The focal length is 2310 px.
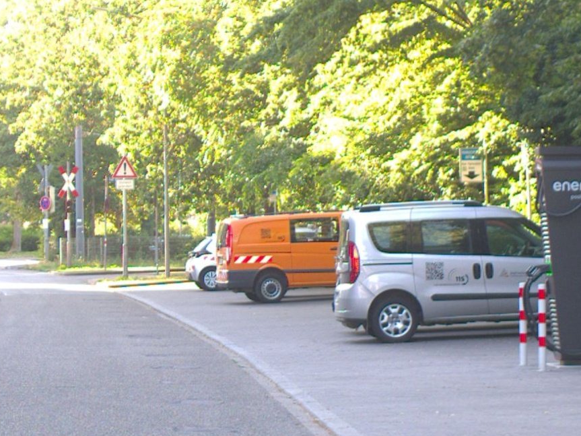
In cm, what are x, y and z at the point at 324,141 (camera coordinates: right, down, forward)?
(87, -196, 5954)

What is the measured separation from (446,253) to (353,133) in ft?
75.7

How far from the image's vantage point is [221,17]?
6462 cm

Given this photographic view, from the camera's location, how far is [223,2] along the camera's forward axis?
216 ft

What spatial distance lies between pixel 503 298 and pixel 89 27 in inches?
1831

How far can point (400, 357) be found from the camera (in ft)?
94.3

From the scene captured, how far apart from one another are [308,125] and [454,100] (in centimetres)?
1078

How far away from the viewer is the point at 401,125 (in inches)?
1932

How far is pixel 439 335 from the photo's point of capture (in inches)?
1327

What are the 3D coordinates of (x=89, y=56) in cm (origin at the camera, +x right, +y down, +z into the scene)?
(-675, -539, 7755)

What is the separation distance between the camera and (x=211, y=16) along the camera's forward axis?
215ft

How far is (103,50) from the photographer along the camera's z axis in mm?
78999

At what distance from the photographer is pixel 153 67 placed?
229 ft

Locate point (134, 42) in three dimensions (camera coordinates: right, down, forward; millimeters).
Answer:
(-4868, -5449, 72044)

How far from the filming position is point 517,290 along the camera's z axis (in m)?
31.6

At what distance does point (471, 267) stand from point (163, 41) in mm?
35794
